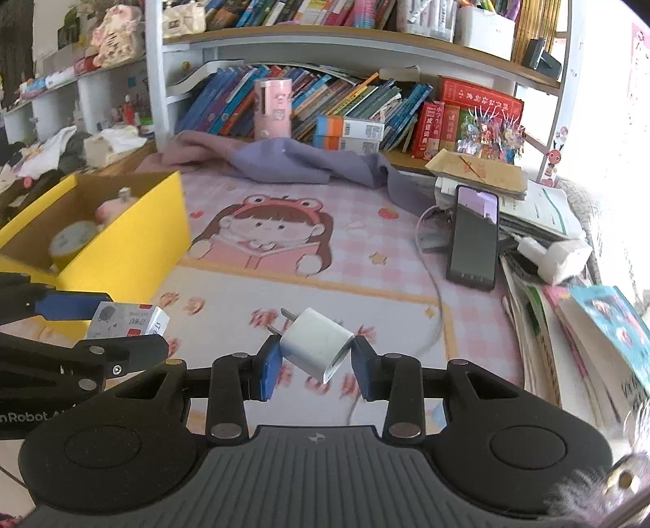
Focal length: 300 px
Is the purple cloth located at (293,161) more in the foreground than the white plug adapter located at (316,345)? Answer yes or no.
No
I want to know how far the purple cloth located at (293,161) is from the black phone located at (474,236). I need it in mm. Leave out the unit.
365
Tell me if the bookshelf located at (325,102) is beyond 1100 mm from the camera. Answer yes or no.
No
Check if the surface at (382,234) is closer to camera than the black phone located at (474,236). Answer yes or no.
No
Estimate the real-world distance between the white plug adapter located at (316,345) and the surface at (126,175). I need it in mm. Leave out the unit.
384
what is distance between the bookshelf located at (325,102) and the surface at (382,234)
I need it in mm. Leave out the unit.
377
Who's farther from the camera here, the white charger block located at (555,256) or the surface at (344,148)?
surface at (344,148)
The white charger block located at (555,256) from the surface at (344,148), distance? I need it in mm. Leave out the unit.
479
